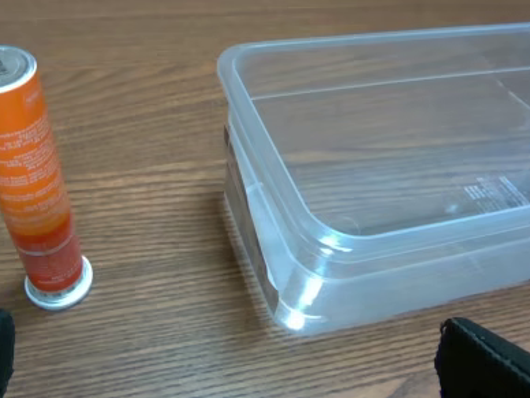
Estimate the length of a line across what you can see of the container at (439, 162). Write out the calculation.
Real span ≈ 16.0 cm
Edge pixels: (436, 30), (455, 298)
Span in pixels = √((455 − 436)² + (298 − 30)²) = 269 px
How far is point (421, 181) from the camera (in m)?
0.317
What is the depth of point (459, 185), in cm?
31.7
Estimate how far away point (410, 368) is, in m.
0.225
